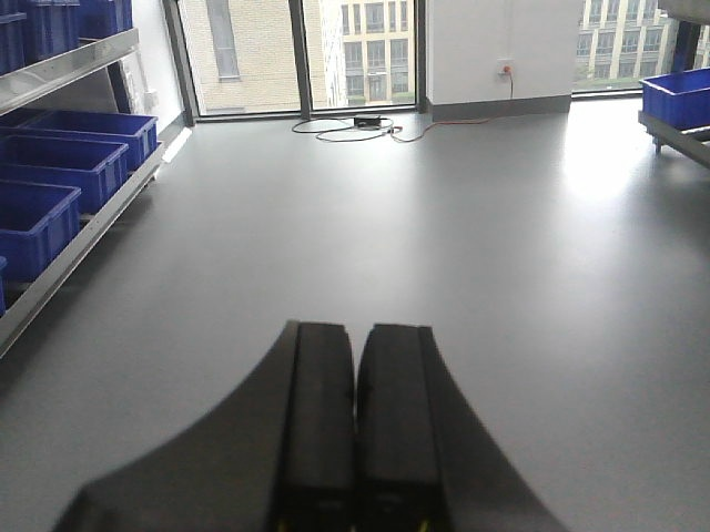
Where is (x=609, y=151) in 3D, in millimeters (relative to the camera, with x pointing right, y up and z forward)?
(1345, 454, 2790)

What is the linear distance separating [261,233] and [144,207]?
2.169 ft

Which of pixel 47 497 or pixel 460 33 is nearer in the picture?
pixel 47 497

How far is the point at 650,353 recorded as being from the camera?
1.453 meters

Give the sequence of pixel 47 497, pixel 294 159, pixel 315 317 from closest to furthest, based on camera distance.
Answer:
pixel 47 497 → pixel 315 317 → pixel 294 159

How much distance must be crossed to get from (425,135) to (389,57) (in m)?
0.734

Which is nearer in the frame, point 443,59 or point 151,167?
point 151,167

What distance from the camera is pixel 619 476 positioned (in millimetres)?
1138

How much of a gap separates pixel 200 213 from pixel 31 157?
0.697 metres

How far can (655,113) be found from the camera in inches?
102.81

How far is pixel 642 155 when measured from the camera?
2.706m

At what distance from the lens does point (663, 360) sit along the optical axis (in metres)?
1.422

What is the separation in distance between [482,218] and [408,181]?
0.513 meters

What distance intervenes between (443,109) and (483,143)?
0.545m

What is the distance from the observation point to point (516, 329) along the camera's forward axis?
1585 millimetres

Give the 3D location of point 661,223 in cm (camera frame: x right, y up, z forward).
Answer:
(120.6, 6.7, 209.5)

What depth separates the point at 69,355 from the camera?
1.614 meters

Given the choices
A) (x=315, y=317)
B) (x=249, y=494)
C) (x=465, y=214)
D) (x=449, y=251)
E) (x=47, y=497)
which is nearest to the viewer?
(x=249, y=494)

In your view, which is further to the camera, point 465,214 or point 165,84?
point 165,84

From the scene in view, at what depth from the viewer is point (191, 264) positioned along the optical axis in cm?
205.3

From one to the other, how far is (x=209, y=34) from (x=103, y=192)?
192.4cm

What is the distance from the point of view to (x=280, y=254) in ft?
6.805

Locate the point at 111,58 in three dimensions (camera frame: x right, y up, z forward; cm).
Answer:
(-98.4, 77.9, 234.9)
